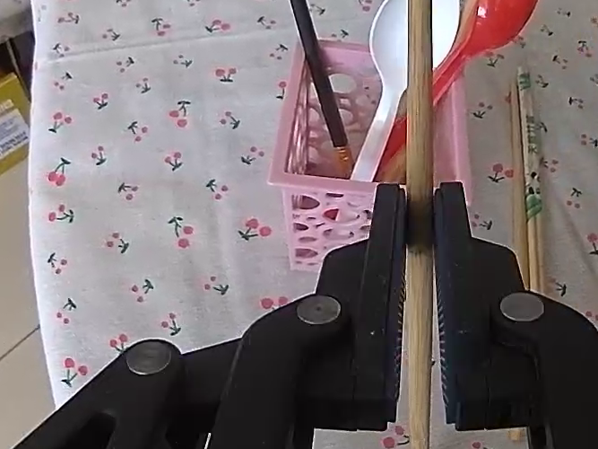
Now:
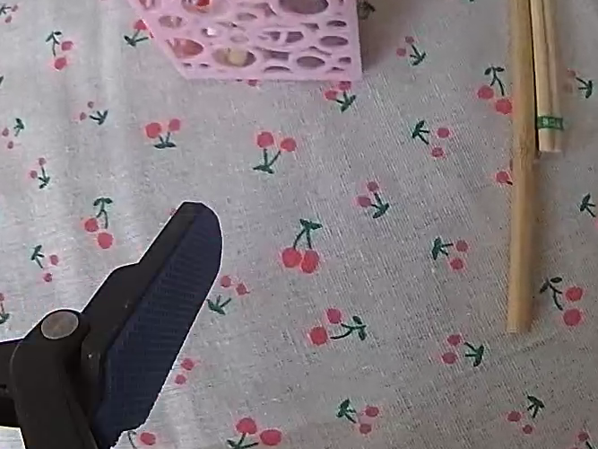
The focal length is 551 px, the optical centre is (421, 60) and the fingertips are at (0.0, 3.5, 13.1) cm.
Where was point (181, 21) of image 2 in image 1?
[314, 240]
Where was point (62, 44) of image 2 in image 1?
[184, 228]
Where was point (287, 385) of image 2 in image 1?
out of view
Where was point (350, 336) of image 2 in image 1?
[409, 443]
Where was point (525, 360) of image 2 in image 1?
out of view
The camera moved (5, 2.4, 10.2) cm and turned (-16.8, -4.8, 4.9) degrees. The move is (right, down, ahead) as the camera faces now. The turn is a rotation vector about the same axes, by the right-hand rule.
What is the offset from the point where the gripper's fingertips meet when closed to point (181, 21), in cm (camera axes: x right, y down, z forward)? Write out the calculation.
In image 1: (314, 240)
Lens distortion: significant, but it mostly cancels in the depth
With the camera's turn undone = (314, 240) rotated by (16.8, 4.8, -4.9) degrees = (374, 77)
Parallax in x = 374 - 181 = 193 px
Pixels from centre = 374 - 421 = -47 px
Depth = (focal length * move right - pixels from centre * move ahead) / parallax = (551 * 5 - (-47) * 10.2) / 193 = (2755 - (-479.4)) / 193 = 3234.4 / 193 = 16.8 cm
Right of the camera ≈ -7.8 cm
Down from the camera ≈ -1.3 cm
From the fingertips = (right, down, depth) - fingertips = (-7.8, -1.3, 16.8) - (0.0, 3.5, 13.1) = (-7.8, -4.8, 3.7) cm
Between the fingers? no
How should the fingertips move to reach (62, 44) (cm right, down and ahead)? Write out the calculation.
In image 1: (184, 228)
Lens distortion: too large to triangulate
Depth by eye ≈ 19.7 cm
Right of the camera ≈ -15.2 cm
Down from the camera ≈ -0.7 cm
From the fingertips = (right, down, depth) - fingertips = (-15.2, -0.7, 19.7) - (0.0, 3.5, 13.1) = (-15.2, -4.2, 6.6) cm
Between the fingers? no
